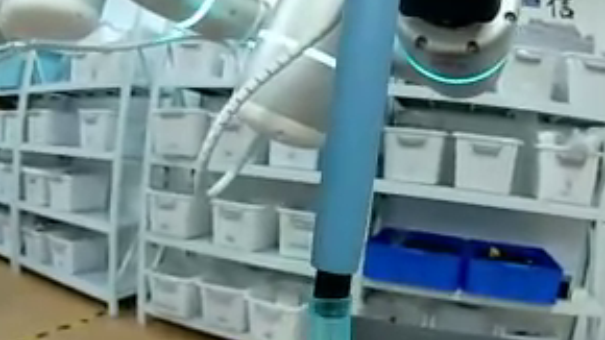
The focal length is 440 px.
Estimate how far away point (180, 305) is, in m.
2.183
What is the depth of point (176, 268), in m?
2.372
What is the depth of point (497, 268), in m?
1.667
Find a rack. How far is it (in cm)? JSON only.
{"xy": [111, 282], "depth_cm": 234.2}
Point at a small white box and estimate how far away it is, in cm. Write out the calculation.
Pixel: (487, 157)
Opposite edges: (482, 190), (488, 136)
Size in pixels = √((488 - 482)² + (190 - 136)²) = 54 px
Actual size ≈ 22.6 cm
Distance from the camera = focal length · actual size / size in pixels = 440 · 22.6 / 54 = 184.1 cm
